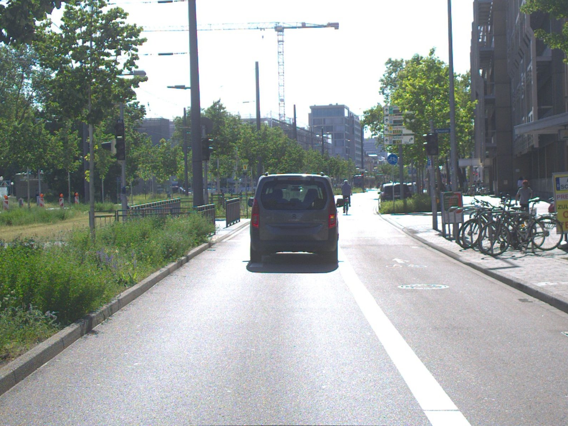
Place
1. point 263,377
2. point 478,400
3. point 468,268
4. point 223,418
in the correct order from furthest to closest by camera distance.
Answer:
point 468,268 → point 263,377 → point 478,400 → point 223,418

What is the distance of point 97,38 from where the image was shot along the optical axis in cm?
2383

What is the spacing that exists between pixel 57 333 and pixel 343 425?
4415 millimetres

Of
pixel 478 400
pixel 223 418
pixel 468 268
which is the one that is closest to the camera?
pixel 223 418

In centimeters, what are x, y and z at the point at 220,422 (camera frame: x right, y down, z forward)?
(-42, 139, 809)

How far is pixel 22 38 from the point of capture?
13889 millimetres

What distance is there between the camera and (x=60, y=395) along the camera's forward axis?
883cm

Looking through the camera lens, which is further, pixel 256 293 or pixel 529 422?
pixel 256 293

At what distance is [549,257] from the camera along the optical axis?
76.6 feet

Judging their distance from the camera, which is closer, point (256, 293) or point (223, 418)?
point (223, 418)

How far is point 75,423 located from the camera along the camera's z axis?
7.92 metres

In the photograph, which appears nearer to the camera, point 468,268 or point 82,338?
point 82,338

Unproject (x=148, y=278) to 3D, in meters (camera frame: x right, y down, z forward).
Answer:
(-2.01, 0.97, 18.02)

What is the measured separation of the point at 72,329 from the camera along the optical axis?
1224 cm

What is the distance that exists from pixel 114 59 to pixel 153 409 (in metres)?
16.1

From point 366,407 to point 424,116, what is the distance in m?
57.9

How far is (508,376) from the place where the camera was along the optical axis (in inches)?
396

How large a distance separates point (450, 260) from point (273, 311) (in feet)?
34.1

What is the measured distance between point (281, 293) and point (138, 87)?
7.95 meters

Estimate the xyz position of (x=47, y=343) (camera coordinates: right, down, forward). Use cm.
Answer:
(-217, 119, 1114)

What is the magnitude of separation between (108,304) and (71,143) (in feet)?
212

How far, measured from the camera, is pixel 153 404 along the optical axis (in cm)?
855

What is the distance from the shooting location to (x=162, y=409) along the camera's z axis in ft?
27.6
